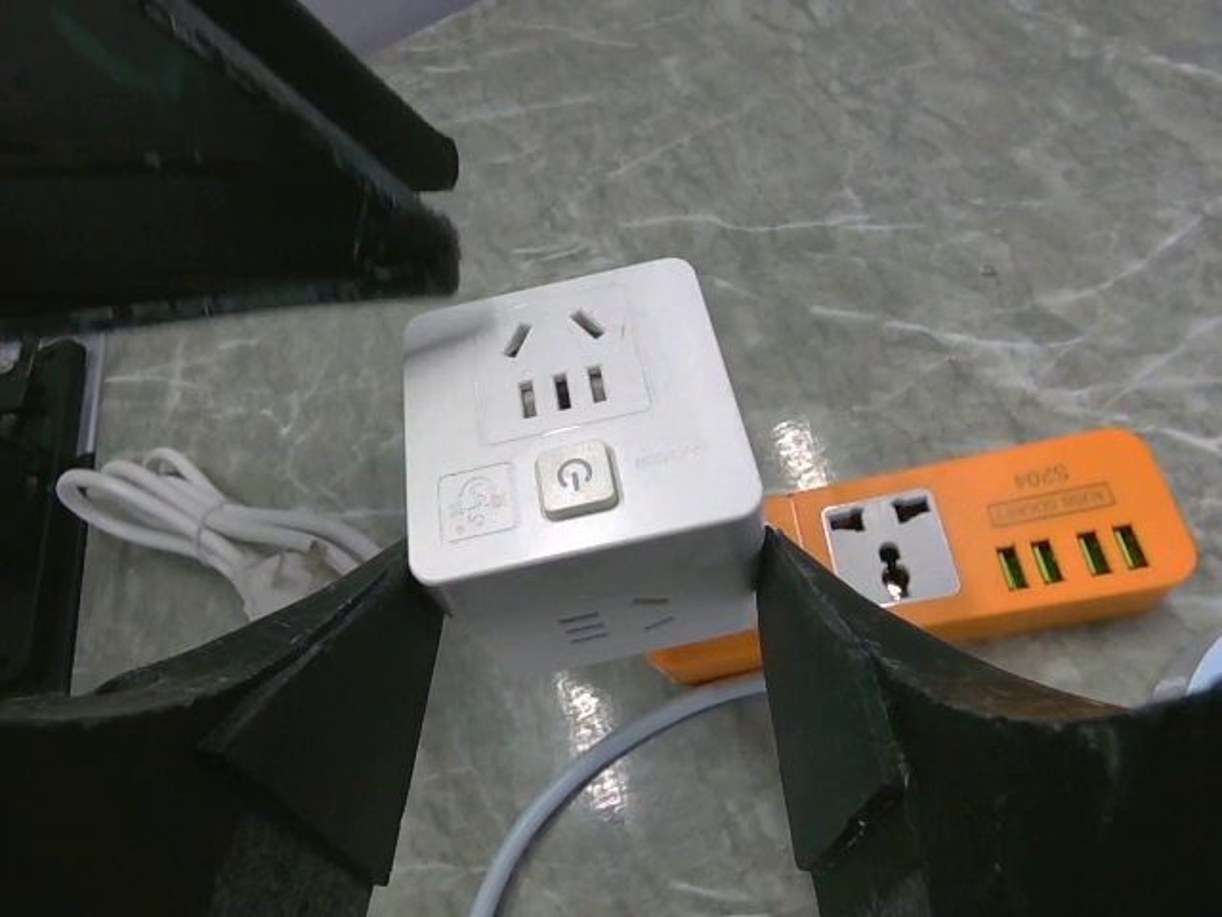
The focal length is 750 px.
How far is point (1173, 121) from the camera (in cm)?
29.1
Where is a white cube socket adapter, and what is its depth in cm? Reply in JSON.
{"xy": [573, 438], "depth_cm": 12.8}
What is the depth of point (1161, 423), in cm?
24.6
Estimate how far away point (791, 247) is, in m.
0.319
